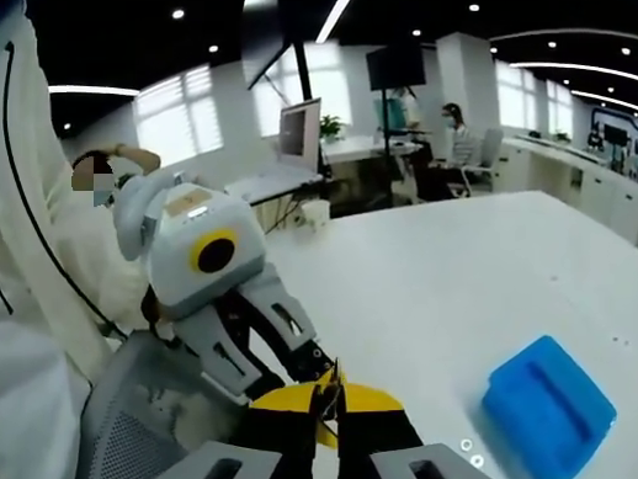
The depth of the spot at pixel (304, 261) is 57 cm.
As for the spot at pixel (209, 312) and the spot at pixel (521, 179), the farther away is the spot at pixel (521, 179).
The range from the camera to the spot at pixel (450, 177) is 207 cm.
